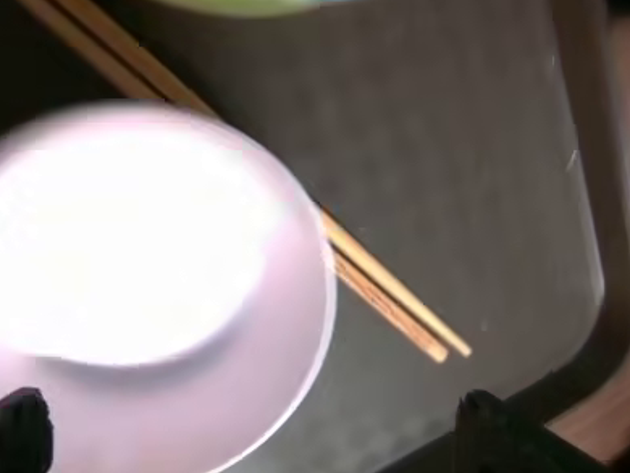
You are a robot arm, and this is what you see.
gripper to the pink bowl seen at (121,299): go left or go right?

That's left.

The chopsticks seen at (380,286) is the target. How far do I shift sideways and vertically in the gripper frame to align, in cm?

It's 5.8cm right and 4.7cm down in the gripper's frame.

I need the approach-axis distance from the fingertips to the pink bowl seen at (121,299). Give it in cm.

Around 8.1cm to go.

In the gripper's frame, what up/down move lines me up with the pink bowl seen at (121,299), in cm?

The gripper's vertical error to the pink bowl seen at (121,299), expressed in its own frame, is 2.7cm down.

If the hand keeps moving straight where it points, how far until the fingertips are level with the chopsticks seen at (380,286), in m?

Roughly 0.122m.

